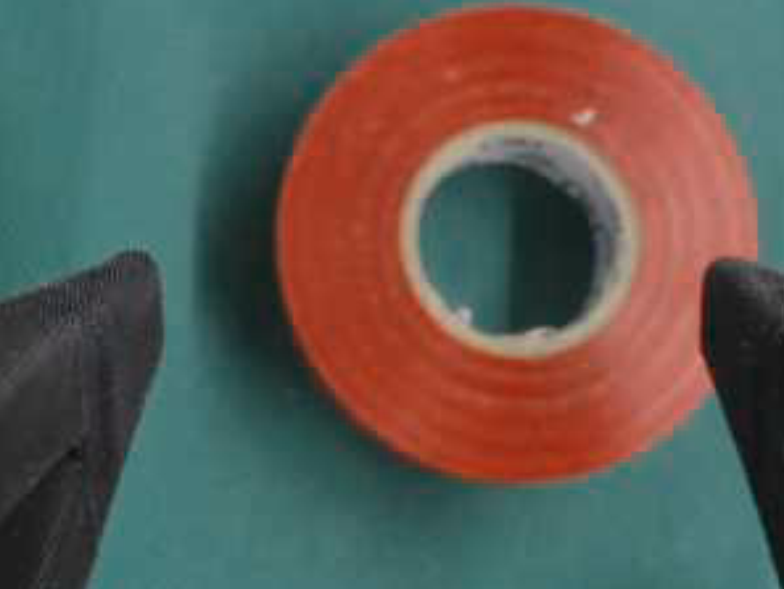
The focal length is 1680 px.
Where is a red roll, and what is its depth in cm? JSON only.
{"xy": [545, 88], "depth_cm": 25.8}
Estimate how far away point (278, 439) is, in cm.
26.2
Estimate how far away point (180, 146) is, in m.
0.269
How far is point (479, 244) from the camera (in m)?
0.271
